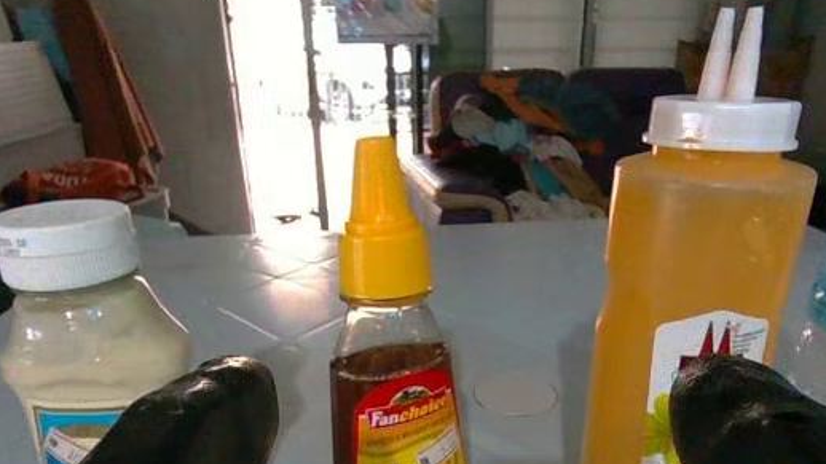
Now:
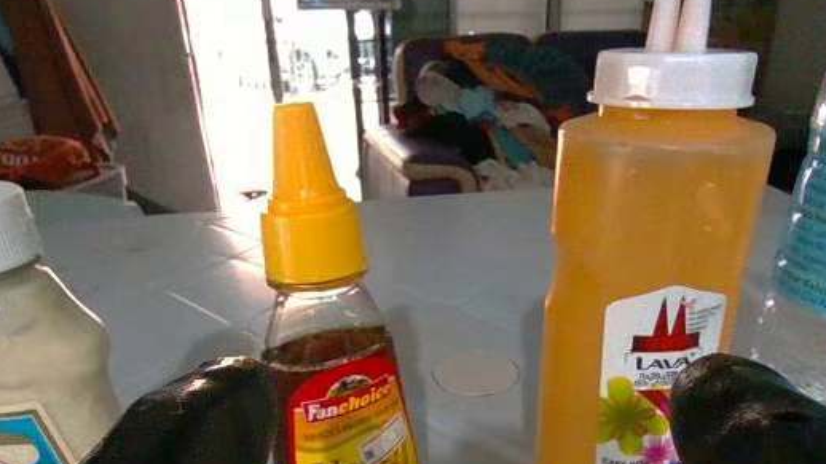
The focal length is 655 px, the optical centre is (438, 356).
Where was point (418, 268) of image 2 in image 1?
[458, 293]
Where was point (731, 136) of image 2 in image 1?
[775, 176]
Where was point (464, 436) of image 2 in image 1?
[505, 452]
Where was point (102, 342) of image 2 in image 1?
[186, 347]
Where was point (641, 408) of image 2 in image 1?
hidden
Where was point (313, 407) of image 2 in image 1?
[376, 414]
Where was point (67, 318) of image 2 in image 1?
[158, 324]
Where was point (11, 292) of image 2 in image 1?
[112, 299]
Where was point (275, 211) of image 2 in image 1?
[352, 232]
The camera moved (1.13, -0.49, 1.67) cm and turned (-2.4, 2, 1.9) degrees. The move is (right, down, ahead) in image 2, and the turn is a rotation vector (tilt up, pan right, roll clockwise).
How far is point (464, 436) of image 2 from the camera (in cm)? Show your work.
Match in image 1: (505, 452)
Lens distortion: small
Without the rotation = (505, 452) rotated by (2.4, -2, -1.9) degrees = (484, 422)
Parallax in x = 484 - 464 = 20 px
Pixels from centre = 484 - 438 = 46 px
Depth = (focal length × move right - pixels from centre × move ahead) / parallax = (655 × 1.13 - 46 × 1.67) / 20 = (740.15 - 76.82) / 20 = 663.33 / 20 = 33.2 cm
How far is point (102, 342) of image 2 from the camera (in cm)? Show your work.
Match in image 1: (186, 347)
Lens distortion: small
Without the rotation = (186, 347) rotated by (2.4, -2, -1.9) degrees = (158, 328)
Parallax in x = 158 - 102 = 56 px
Pixels from centre = 158 - 438 = -280 px
Depth = (focal length × move right - pixels from centre × move ahead) / parallax = (655 × 1.13 - (-280) × 1.67) / 56 = (740.15 - (-467.6)) / 56 = 1207.75 / 56 = 21.6 cm
